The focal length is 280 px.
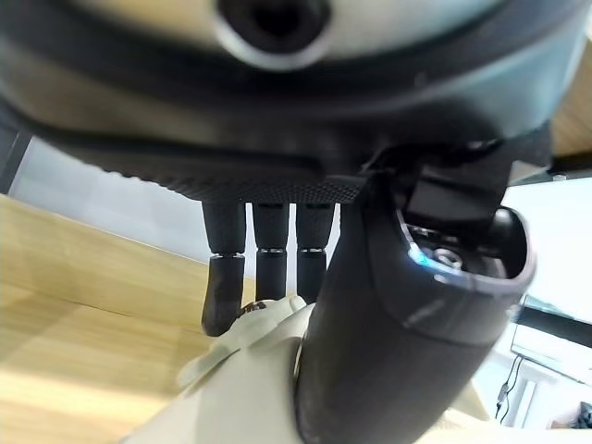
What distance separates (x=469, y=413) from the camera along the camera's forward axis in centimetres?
9.4

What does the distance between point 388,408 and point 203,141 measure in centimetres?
6.9

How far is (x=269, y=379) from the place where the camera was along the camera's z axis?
0.263 feet

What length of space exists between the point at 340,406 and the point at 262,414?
2.3cm

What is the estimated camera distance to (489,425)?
0.09m

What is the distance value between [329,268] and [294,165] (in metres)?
0.03

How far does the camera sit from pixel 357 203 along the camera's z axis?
0.210ft

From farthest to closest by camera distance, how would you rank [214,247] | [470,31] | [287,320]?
1. [214,247]
2. [287,320]
3. [470,31]

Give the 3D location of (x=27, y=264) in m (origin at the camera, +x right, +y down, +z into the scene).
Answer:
(-0.376, 0.042, 0.370)

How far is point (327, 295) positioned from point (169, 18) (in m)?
0.06

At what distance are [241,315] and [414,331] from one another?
0.283 ft

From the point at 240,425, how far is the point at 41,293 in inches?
18.61

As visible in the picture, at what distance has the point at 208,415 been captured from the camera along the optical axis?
0.248 feet

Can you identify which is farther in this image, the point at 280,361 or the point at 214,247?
the point at 214,247

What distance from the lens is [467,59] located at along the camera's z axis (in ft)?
0.14

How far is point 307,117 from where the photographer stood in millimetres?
49

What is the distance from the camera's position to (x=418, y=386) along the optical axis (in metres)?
0.06

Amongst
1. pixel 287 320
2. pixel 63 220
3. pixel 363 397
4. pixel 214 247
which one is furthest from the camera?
pixel 63 220

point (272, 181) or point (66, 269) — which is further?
point (66, 269)

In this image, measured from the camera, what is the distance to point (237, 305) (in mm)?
139

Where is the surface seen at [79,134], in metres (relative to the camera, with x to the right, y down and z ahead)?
(-0.042, -0.018, 0.051)

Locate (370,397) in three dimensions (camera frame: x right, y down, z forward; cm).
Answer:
(1.4, 3.6, 6.2)

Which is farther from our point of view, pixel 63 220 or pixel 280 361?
pixel 63 220
